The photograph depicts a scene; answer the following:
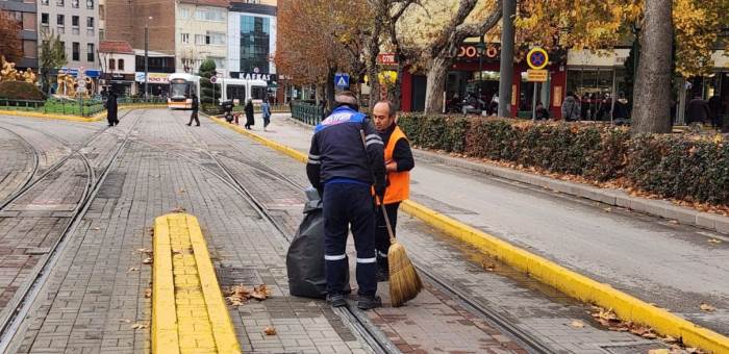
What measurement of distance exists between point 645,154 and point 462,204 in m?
3.22

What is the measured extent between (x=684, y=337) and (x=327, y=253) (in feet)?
9.00

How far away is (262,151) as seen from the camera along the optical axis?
24141mm

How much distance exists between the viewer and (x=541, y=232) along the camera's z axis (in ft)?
33.5

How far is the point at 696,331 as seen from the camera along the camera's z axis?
5.54 meters

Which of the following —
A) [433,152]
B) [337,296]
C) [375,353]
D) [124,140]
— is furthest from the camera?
[124,140]

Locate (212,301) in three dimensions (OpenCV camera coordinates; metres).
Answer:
(-1.15, 0.94, 5.87)

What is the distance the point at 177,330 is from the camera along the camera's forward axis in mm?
5121

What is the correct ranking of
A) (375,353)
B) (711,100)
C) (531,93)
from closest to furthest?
(375,353)
(711,100)
(531,93)

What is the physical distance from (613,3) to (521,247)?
12.7 meters

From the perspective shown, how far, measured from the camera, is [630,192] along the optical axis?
1326 centimetres

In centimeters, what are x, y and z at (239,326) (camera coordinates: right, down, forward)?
(-93, 111, 573)

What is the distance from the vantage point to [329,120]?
6.18m

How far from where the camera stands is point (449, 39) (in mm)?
24906

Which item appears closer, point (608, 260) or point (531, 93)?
point (608, 260)

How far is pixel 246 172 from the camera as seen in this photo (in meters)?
17.6

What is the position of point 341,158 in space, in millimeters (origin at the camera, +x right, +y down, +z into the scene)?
(-180, -140, 5957)

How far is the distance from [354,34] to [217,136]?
6.84 m

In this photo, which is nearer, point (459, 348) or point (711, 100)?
point (459, 348)

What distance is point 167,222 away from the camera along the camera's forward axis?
9.33m

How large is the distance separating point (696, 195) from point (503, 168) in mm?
6476

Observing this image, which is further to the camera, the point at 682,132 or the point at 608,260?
the point at 682,132

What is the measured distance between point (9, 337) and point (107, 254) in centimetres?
286
